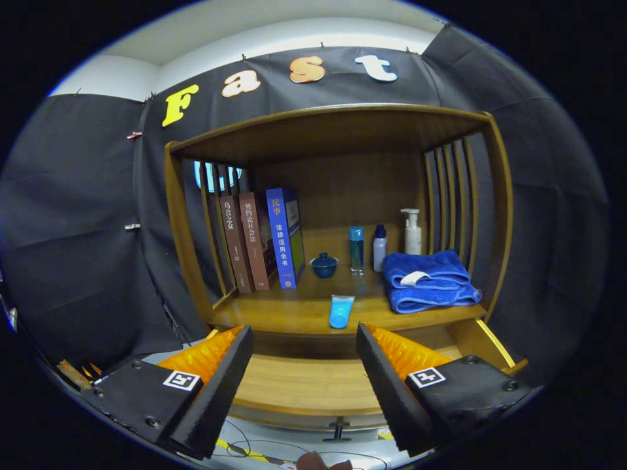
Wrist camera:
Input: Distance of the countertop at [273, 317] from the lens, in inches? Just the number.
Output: 14.6
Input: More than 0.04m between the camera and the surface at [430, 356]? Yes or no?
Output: yes
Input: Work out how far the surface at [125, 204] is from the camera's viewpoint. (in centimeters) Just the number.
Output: 92.3
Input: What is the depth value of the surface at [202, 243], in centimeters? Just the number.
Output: 103.7
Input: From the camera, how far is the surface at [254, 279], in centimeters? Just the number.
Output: 49.5
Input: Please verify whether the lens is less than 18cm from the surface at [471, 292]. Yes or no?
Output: no
